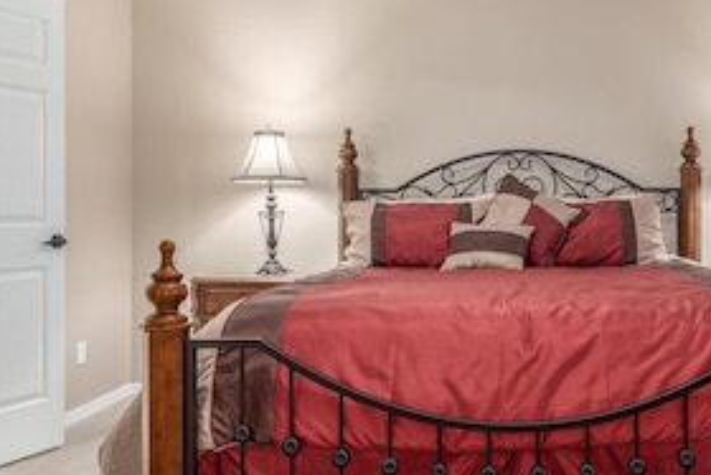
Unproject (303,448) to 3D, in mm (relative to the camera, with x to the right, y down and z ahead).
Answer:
(-129, 596, 2284)

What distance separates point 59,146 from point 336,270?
1.53 m

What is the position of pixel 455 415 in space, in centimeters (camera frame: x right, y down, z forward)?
(29, 50, 216)

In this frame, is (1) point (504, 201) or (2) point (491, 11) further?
(2) point (491, 11)

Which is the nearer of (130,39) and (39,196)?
(39,196)

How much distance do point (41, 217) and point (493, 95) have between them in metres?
2.36

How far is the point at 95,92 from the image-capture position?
4480 mm

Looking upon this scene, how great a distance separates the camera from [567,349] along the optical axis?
211 centimetres

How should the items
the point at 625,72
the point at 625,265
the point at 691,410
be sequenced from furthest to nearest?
the point at 625,72
the point at 625,265
the point at 691,410

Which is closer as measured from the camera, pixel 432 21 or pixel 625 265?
pixel 625 265

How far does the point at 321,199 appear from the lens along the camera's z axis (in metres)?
4.60

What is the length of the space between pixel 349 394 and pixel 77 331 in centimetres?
257

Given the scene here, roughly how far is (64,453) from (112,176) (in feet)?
5.07

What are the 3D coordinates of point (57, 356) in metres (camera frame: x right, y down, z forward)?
(-1.33, 0.55, 3.96)

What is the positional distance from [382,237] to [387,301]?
138 cm

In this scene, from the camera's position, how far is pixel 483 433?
2162 mm

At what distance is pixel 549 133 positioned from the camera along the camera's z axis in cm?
431

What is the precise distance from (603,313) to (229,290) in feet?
7.92

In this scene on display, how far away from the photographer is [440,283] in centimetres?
276

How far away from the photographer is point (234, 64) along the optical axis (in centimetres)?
467

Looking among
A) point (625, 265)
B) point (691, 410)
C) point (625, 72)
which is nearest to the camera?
point (691, 410)

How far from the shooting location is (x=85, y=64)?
14.4 feet

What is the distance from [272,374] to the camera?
2281 mm
